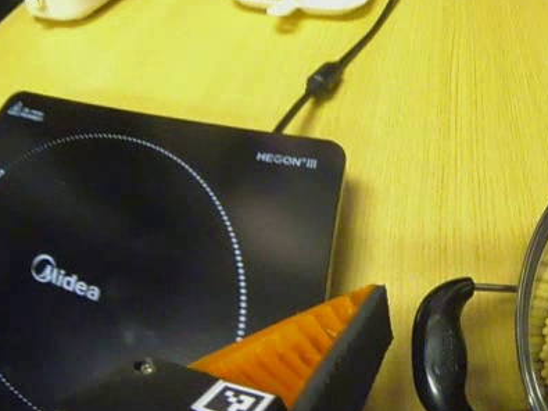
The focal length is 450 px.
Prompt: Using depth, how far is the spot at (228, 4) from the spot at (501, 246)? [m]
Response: 0.374 m

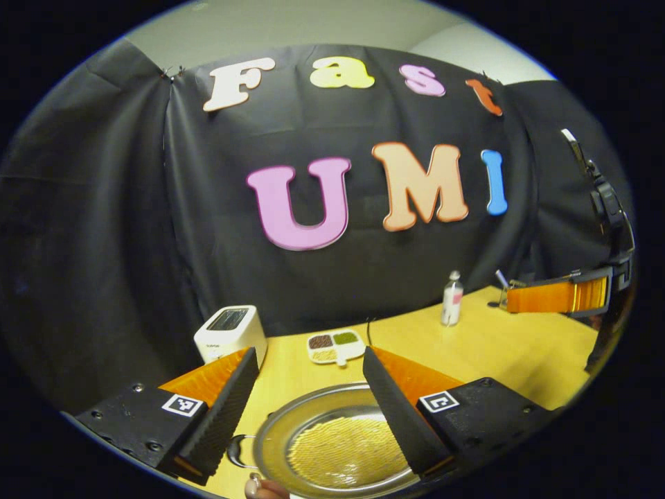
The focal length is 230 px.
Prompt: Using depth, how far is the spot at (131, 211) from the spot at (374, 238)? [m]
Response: 0.743 m

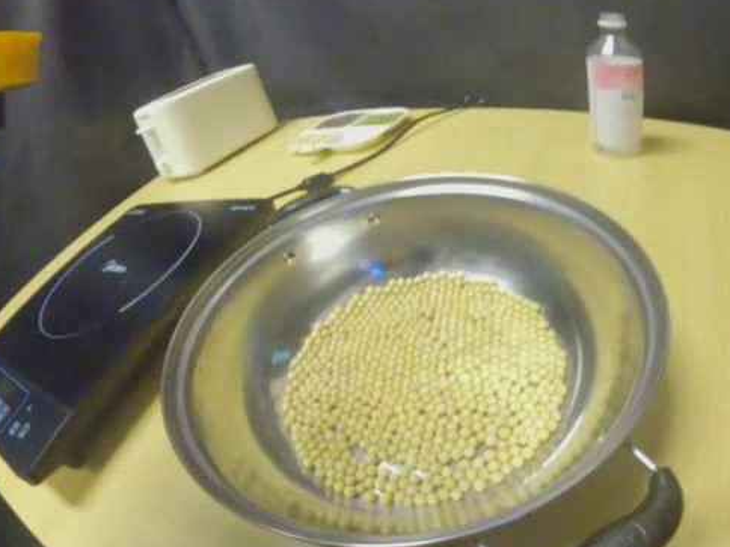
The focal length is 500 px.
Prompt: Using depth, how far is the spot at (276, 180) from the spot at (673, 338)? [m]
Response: 0.531 m

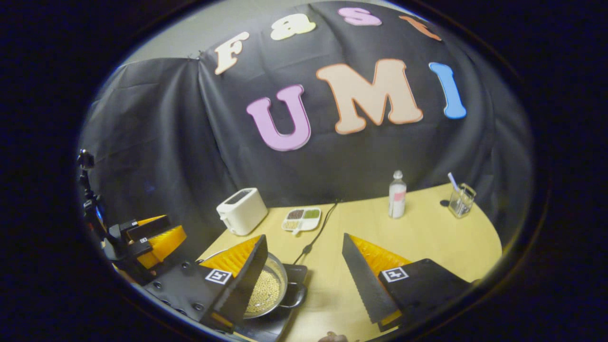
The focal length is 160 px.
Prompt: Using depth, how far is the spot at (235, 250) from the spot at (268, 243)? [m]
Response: 0.473 m

